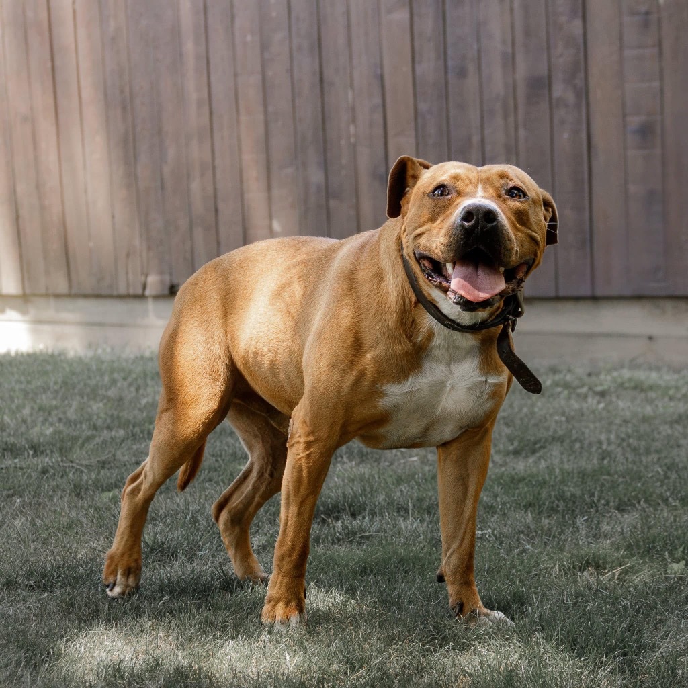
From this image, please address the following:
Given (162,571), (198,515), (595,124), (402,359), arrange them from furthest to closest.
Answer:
(595,124), (198,515), (162,571), (402,359)

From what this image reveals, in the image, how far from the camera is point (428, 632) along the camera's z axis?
3.16 metres

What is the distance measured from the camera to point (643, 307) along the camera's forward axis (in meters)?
7.52

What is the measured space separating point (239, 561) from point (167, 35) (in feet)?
20.6

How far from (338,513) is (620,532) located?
132cm

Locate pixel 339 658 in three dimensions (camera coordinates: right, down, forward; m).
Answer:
(-0.01, 0.96, 2.90)

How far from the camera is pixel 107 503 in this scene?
461cm

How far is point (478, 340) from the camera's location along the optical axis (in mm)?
3178

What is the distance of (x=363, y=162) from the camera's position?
8.19 m

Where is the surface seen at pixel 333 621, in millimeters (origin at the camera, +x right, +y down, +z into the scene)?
(-36, 948, 3240)

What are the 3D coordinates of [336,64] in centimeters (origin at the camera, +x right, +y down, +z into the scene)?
(-7, -239, 812)

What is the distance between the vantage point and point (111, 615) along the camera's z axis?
10.8 feet

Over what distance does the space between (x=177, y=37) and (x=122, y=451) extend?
15.4 feet

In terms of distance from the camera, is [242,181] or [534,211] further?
[242,181]

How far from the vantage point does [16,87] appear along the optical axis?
9.72m

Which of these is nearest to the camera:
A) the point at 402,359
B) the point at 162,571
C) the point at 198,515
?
the point at 402,359

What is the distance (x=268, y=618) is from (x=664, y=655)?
1.28m

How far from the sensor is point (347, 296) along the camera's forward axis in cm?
324

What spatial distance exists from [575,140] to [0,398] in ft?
15.8

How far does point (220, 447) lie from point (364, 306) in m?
2.74

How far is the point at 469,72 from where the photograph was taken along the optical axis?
7.72 metres

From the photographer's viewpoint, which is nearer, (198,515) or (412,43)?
(198,515)

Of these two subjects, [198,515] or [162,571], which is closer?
[162,571]
